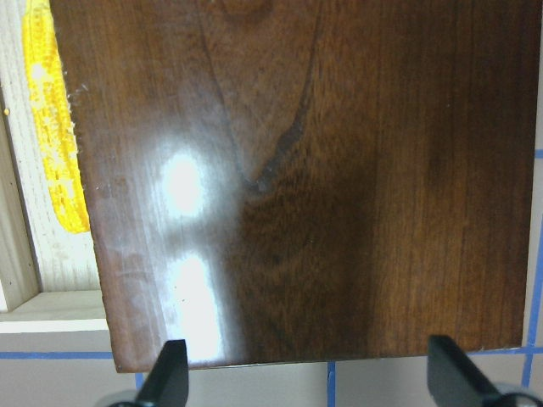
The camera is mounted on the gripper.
The distance from the camera to the point at (360, 164) is twenty-one centimetres.
Of the point at (243, 167) and the point at (23, 107), the one farther from the camera is the point at (23, 107).
By my estimate, the point at (237, 305) is twenty-three centimetres from the camera.
The point at (191, 219) has a depth from the camera of twenty-two centimetres.
The point at (313, 279) appears at a camera distance of twenty-three centimetres.
distance from the point at (243, 167) to the point at (153, 320) is roughly eleven centimetres
